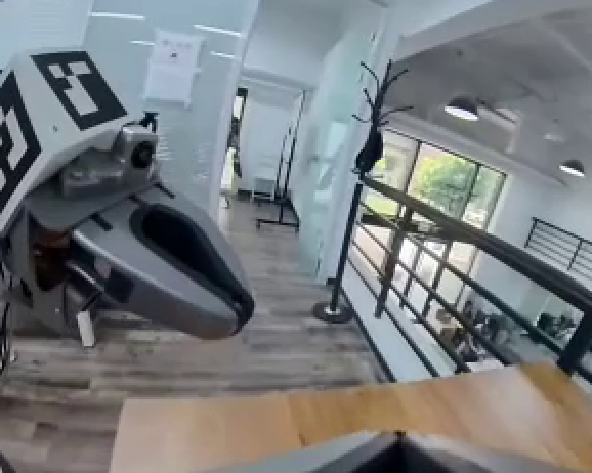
<question>Give me the range from the camera to the spot at 304,314.</question>
<answer>The depth is 2.26 m.</answer>
<question>depth from camera for the spot at 468,54</question>
<answer>4.00 m.</answer>
<question>I need to know which of the spot at 582,187 and the spot at 216,19 is farther from the camera.</question>
<answer>The spot at 582,187, it's more distant.</answer>
